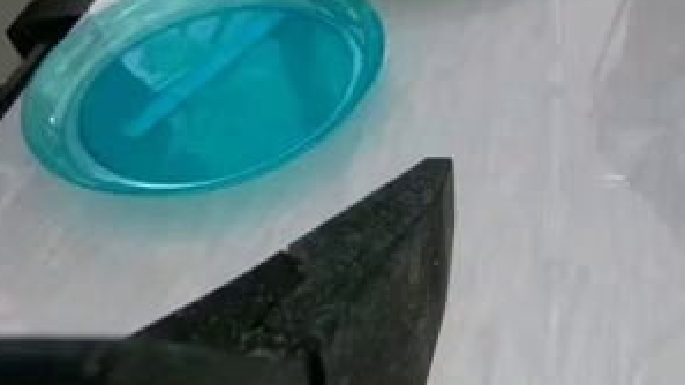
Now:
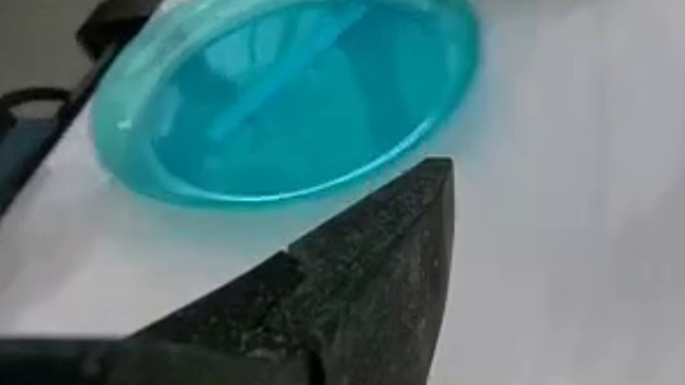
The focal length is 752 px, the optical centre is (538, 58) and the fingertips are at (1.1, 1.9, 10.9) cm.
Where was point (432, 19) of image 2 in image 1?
[342, 27]
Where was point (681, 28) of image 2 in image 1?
[570, 39]
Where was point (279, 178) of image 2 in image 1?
[197, 168]
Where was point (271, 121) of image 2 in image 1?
[190, 117]
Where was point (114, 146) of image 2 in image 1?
[43, 138]
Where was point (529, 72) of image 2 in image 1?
[429, 76]
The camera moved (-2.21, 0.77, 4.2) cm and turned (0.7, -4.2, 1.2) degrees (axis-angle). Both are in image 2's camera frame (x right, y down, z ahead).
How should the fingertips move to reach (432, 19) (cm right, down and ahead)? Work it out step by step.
Same point in image 1: (342, 27)
Lens distortion: small
Corrected for the turn = (342, 27) rotated by (-0.7, 4.2, -1.2) degrees = (399, 40)
Shift in x = 399 - 432 = -33 px
Pixels from centre = 399 - 538 = -139 px
Depth = (focal length * move right - pixels from centre * move ahead) / shift = (752 * (-2.21) - (-139) * 4.2) / (-33) = (-1661.92 - (-583.8)) / (-33) = -1078.12 / (-33) = 32.7 cm
Right of the camera = (x - centre x) * depth / focal length = (432 - 538) * 32.7 / 752 = -4.6 cm
Down from the camera = (y - centre y) * depth / focal length = (19 - 58) * 32.7 / 752 = -1.7 cm
Offset = (right, down, depth) - fingertips = (-4.6, -1.7, 32.7) - (1.1, 1.9, 10.9) = (-5.7, -3.6, 21.8) cm
Between the fingers? no
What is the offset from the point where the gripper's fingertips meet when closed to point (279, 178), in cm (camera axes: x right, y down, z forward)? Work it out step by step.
Same point in image 1: (197, 168)
Lens distortion: small, but there's too little parallax to triangulate reliably
Depth by eye ~ 27.4 cm
Right of the camera = (x - centre x) * depth / focal length = (279 - 538) * 27.4 / 752 = -9.4 cm
Down from the camera = (y - centre y) * depth / focal length = (178 - 58) * 27.4 / 752 = 4.4 cm
Offset = (right, down, depth) - fingertips = (-9.4, 4.4, 27.4) - (1.1, 1.9, 10.9) = (-10.5, 2.5, 16.5) cm
Between the fingers? no
